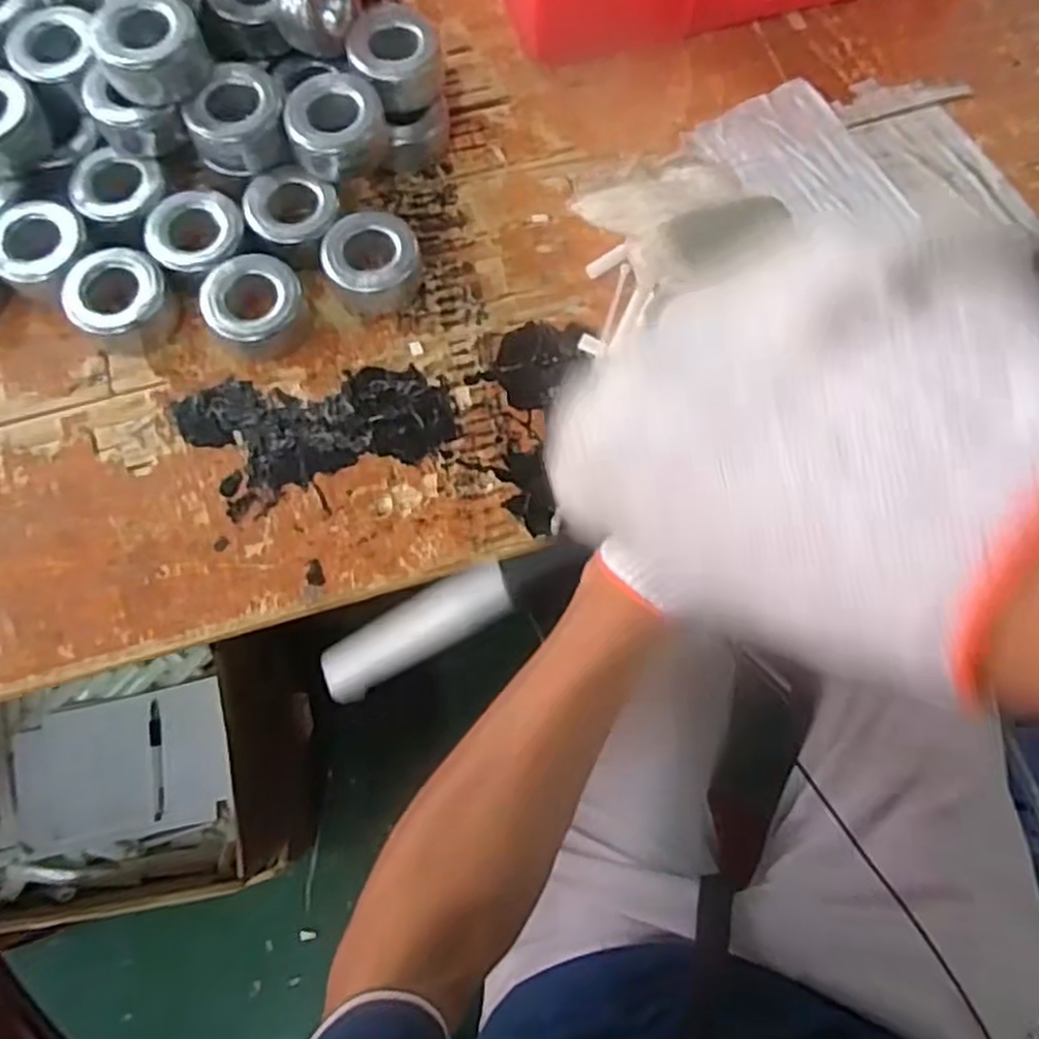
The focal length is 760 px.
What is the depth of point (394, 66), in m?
0.502
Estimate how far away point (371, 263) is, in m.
0.483
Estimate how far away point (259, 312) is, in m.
0.475
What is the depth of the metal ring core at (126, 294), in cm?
48.6
